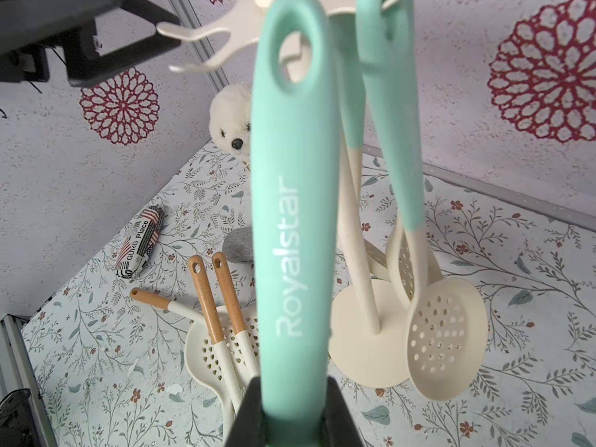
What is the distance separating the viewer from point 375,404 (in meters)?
0.381

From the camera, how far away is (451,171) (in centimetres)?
54.5

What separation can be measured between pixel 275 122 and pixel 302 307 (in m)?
0.035

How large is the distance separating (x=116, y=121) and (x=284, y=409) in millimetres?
807

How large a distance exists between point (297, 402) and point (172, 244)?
632 mm

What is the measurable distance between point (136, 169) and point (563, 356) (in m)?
0.887

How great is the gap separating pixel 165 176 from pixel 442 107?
2.303 feet

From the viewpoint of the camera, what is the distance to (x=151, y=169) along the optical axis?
0.807 metres

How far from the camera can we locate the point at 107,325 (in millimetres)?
579

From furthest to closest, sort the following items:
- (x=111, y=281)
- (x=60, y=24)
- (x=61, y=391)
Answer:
(x=111, y=281) > (x=61, y=391) > (x=60, y=24)

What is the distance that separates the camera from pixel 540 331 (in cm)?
37.2

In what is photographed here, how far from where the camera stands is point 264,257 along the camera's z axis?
62 mm

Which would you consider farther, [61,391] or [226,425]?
[61,391]

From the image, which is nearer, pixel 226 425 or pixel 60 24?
pixel 60 24

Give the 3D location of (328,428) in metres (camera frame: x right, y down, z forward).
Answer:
(0.007, 0.047, 0.074)

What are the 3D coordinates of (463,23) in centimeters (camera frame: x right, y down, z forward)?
(20.8, -23.4, 38.2)

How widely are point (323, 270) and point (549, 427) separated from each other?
1.373 feet

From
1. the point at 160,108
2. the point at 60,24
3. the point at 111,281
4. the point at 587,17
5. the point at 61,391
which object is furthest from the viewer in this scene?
the point at 160,108

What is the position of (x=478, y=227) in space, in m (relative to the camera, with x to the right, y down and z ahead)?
(0.274, 0.005, 0.464)

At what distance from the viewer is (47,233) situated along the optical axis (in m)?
0.682

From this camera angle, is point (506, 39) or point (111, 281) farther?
point (111, 281)

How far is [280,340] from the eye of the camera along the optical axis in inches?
2.59

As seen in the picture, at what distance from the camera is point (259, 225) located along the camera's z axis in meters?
0.061
